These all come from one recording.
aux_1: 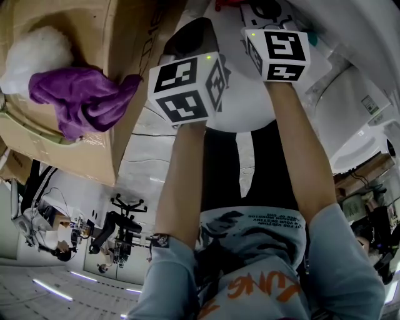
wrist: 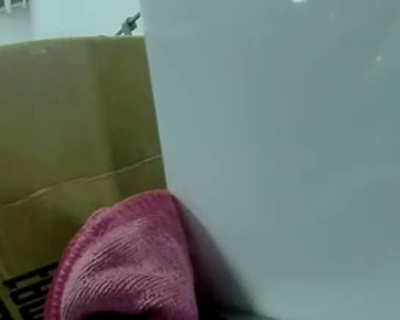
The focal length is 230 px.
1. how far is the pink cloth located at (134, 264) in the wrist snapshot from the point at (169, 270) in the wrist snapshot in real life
roughly 1.4 centimeters
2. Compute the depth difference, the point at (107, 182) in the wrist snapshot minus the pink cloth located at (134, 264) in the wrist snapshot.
roughly 12.5 centimeters
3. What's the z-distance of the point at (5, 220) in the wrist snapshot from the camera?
roughly 14.9 centimeters
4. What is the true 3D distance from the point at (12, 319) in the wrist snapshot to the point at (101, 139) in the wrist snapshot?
roughly 19.8 centimeters
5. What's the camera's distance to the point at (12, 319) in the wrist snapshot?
roughly 14.7 centimeters
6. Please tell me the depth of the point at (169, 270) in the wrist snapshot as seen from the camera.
roughly 8.4 centimeters
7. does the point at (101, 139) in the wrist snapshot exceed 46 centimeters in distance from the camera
no
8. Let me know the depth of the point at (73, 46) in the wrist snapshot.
roughly 17.3 centimeters
